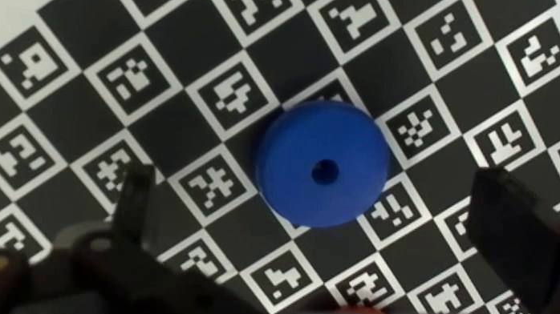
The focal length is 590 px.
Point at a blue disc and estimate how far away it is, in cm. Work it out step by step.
Pixel: (320, 160)
Edges: (256, 164), (387, 164)
Size in pixels = 387 - 256 = 131 px
Real size ~ 3.7 cm
Depth = focal length * real size / size in pixels = 590 * 3.7 / 131 = 16.7 cm
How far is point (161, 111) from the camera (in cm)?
16.7
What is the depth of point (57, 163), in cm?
17.0
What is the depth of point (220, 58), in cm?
16.4
